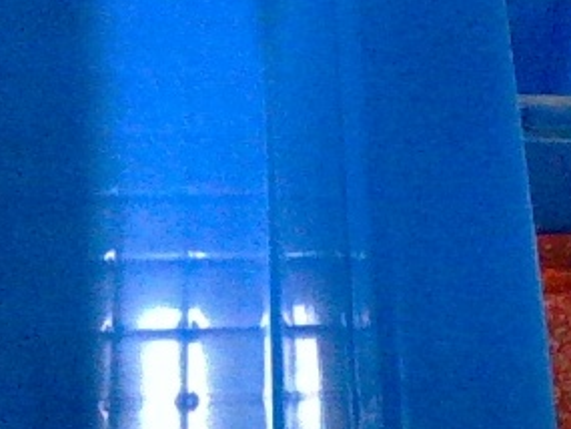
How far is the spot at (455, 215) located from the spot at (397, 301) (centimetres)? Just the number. 1.0
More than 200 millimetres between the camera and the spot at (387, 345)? nope
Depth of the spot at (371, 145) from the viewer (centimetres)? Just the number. 7.8
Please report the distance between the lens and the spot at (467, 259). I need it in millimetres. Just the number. 73
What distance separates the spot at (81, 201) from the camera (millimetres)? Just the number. 239
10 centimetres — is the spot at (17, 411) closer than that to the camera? nope
